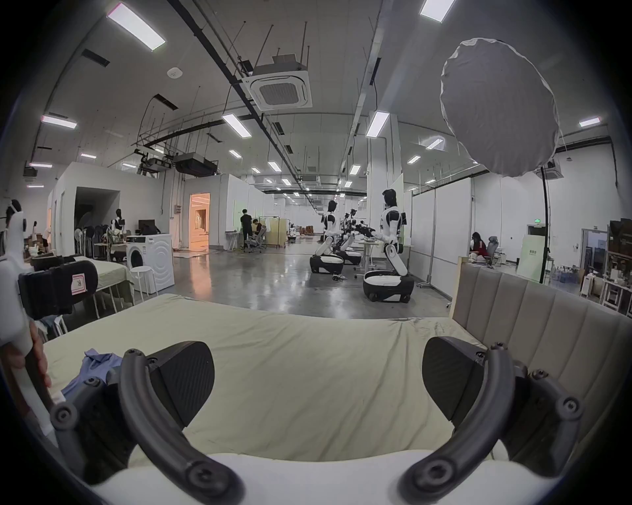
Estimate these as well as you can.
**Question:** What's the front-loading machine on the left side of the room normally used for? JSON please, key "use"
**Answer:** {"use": "washing clothes"}

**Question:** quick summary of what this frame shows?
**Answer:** A wide fisheye view over a bed with a pale green sheet, with black gripper fingers in front and a large workshop-like hall with wheeled robots and a few people behind.

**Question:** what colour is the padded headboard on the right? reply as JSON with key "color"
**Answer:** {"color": "grey"}

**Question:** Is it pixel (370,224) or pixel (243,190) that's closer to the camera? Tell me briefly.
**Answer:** Going with pixel (370,224).

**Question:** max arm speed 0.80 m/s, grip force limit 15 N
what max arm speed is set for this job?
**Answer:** The max arm speed is set to 0.80 m/s.

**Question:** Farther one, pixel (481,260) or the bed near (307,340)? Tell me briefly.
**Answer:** Pixel (481,260) is the more distant one.

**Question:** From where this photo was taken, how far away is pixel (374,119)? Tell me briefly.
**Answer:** It's about 10.9 feet away.

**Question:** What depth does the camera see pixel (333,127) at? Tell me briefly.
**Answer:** About 20.4 feet.

